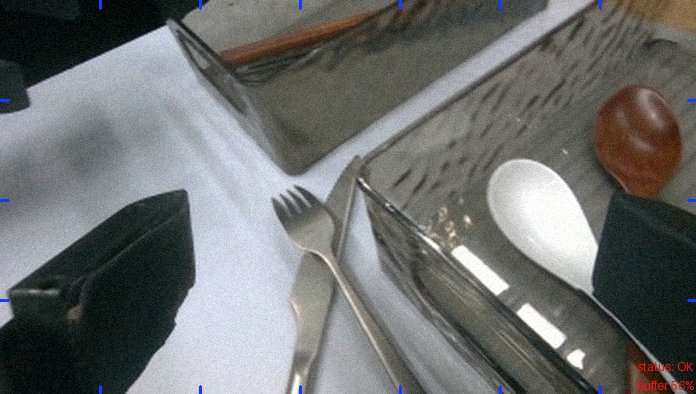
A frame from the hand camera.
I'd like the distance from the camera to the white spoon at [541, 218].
20.1 cm.
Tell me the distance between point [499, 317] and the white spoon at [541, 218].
9.4 cm.
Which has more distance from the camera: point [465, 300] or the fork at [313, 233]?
The fork at [313, 233].
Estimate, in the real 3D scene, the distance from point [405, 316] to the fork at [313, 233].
6.1 cm.
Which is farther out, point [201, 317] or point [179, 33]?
Point [179, 33].
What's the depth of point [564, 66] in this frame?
22.2 cm.
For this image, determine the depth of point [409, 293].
19.4 cm.
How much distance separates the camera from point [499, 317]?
12.5 cm.
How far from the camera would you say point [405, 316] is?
20.2 cm.
